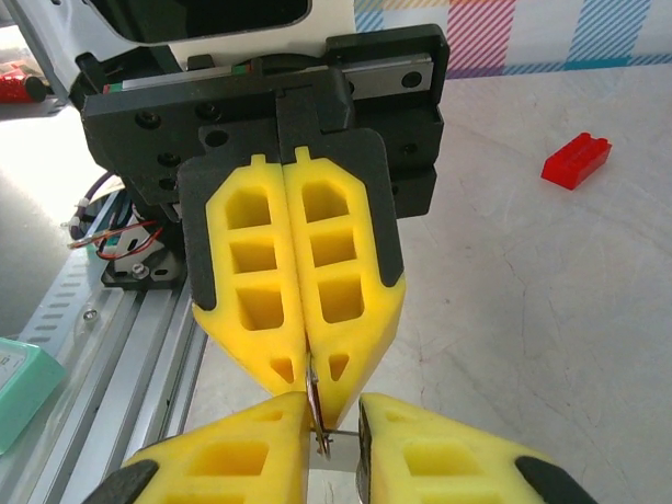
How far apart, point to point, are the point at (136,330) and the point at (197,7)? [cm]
28.0 centimeters.

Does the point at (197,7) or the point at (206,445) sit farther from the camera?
The point at (197,7).

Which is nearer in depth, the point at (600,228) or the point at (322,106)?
The point at (322,106).

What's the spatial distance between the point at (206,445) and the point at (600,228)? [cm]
38.0 centimeters.

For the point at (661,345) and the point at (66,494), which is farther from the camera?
The point at (661,345).

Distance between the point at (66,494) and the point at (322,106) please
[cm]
26.5 centimeters.

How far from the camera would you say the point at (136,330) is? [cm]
32.0 centimeters.

